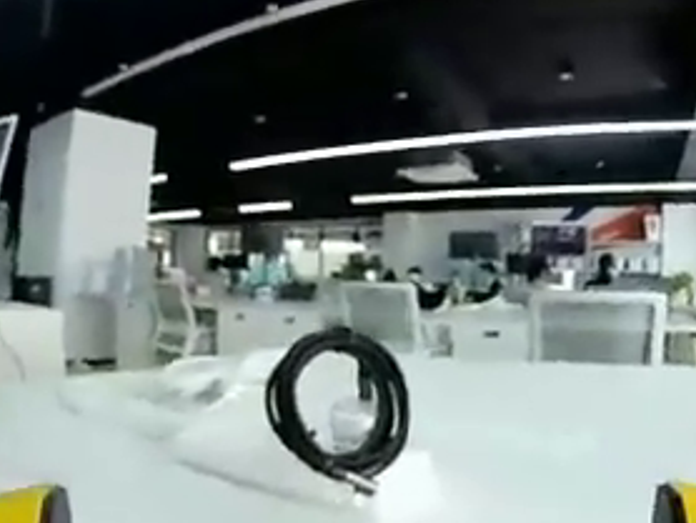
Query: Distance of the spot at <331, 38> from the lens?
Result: approximately 4.14 meters
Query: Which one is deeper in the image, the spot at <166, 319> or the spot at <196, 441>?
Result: the spot at <166, 319>
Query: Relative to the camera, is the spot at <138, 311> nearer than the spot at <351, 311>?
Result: no
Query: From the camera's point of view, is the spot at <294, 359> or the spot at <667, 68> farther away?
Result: the spot at <667, 68>
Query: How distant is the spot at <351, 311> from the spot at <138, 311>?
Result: approximately 2.19 meters
